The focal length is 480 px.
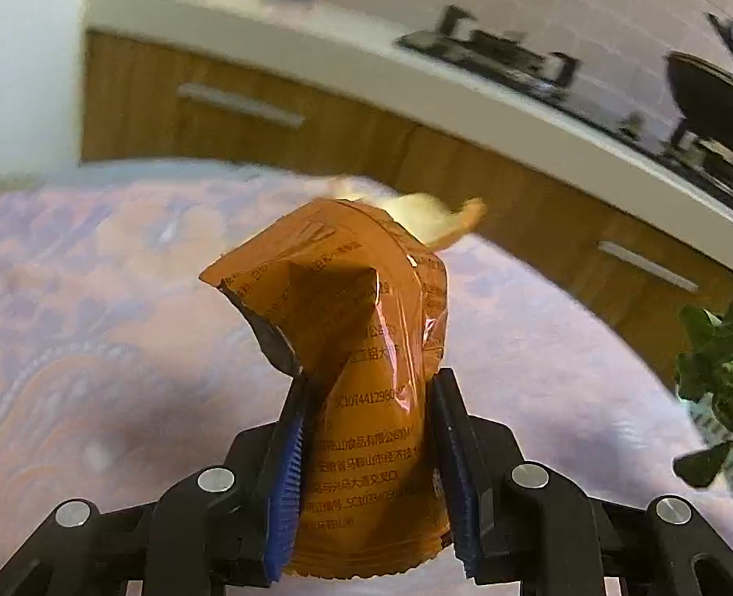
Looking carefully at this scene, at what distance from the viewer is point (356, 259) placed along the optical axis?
99mm

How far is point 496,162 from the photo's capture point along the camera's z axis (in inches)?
17.68

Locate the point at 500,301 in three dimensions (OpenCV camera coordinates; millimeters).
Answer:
(95, 3, 331)

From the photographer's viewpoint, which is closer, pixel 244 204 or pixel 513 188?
pixel 244 204

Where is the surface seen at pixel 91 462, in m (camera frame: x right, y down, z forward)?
(-0.106, 0.065, 0.156)

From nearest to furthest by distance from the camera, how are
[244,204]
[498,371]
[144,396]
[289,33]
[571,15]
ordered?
[144,396] < [498,371] < [244,204] < [289,33] < [571,15]

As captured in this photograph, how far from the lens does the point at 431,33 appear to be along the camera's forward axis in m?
0.673

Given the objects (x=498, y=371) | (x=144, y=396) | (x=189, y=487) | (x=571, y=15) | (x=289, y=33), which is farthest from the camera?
(x=571, y=15)

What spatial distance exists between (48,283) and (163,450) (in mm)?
114

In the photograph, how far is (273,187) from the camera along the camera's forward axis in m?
0.345

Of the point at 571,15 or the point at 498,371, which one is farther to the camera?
the point at 571,15

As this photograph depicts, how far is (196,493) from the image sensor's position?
71mm

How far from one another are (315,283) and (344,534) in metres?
0.053

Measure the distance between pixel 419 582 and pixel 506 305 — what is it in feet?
0.699

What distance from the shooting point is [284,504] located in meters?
0.076

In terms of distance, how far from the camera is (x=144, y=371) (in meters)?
0.197

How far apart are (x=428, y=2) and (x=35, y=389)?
981 mm

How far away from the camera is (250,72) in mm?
435

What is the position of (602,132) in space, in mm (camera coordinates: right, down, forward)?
(272, -187, 480)

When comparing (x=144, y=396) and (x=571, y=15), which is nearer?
(x=144, y=396)

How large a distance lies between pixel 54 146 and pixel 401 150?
41.2 cm

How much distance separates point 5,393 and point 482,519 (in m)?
0.194

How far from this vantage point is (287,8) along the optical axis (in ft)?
1.720
